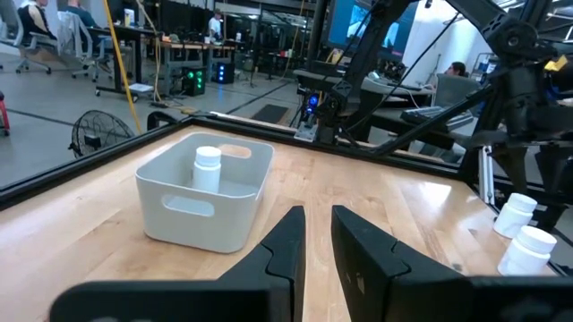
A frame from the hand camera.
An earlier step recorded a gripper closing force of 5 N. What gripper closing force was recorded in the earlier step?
5 N
Depth check: which is nearer the camera, the surface at <270, 28> or the surface at <138, 98>?
the surface at <138, 98>
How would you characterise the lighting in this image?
The scene is brightly and clearly lit.
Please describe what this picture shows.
A dark gripper faces a wooden tabletop holding a light-coloured bin and several white bottles, with another robot arm and a busy workspace in the background.
What's the distance to the basket at <201, 200> from the camera position?
about 0.31 metres
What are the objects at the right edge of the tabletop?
Two white bottles with lids
which one closer to camera, the surface at <100, 40> or the surface at <32, 156>?
the surface at <32, 156>
